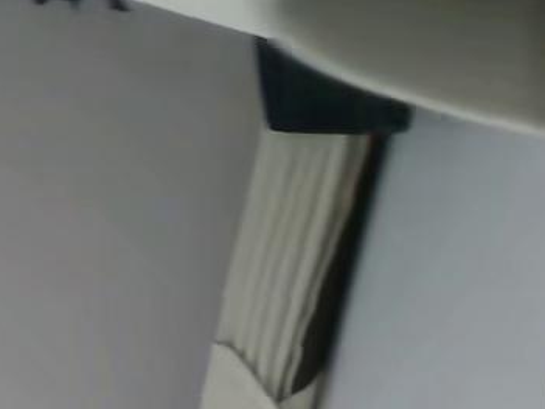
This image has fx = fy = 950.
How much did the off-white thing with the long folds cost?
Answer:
Can't tell from the photo.
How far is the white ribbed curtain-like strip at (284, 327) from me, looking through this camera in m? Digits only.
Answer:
1.21
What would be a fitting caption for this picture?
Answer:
Blurry close-up of pale folds between grey surfaces
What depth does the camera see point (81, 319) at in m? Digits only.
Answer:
1.36
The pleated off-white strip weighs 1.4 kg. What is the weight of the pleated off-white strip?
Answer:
The pleated off-white strip weighs 1.4 kg.
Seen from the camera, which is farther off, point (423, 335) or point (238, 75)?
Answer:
point (238, 75)
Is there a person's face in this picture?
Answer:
No, there isn't.
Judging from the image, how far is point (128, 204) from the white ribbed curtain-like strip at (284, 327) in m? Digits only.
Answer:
0.31
